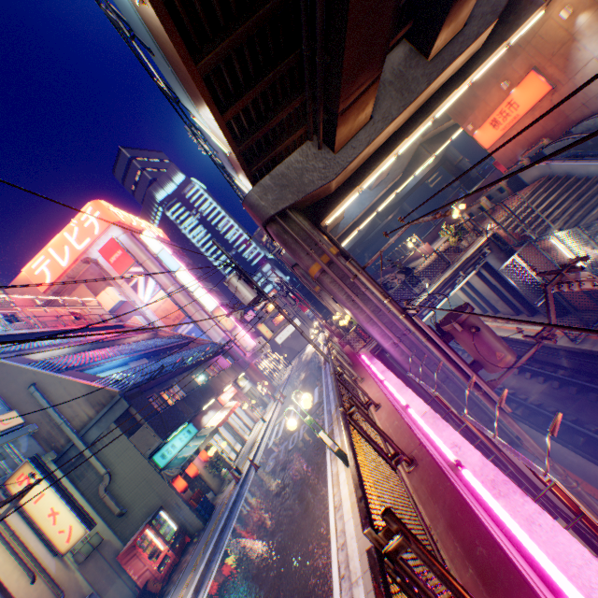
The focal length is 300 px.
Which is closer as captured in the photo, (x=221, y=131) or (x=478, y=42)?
(x=221, y=131)

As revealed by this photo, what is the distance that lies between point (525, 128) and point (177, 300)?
37367mm

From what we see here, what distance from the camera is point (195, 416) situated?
19.8 m

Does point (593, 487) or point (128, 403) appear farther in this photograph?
point (128, 403)

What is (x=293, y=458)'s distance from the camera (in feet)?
41.2

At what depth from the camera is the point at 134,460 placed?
14336 millimetres

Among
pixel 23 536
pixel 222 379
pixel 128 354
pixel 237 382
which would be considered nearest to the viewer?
pixel 23 536

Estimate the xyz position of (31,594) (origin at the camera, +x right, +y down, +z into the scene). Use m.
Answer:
(-8.37, 9.24, 9.34)

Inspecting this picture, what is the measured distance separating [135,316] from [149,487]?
23926mm

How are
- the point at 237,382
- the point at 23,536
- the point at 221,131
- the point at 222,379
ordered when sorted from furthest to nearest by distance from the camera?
1. the point at 237,382
2. the point at 222,379
3. the point at 23,536
4. the point at 221,131

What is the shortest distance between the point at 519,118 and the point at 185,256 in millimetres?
47459

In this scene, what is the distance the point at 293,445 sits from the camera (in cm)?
1400

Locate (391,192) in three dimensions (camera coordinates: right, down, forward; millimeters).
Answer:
(8633, -9935, 27766)

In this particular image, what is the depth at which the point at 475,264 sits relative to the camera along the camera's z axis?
1845 cm

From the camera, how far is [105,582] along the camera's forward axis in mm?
11000

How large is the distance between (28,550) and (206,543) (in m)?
5.77

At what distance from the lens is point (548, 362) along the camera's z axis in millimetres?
16438

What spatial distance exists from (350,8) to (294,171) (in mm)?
6374

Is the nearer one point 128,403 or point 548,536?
point 548,536

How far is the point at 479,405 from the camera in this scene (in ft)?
40.3

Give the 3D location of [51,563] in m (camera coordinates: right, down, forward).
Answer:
(-8.47, 9.08, 10.25)

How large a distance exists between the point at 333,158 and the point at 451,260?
9571 mm

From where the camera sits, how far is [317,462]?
1033 centimetres
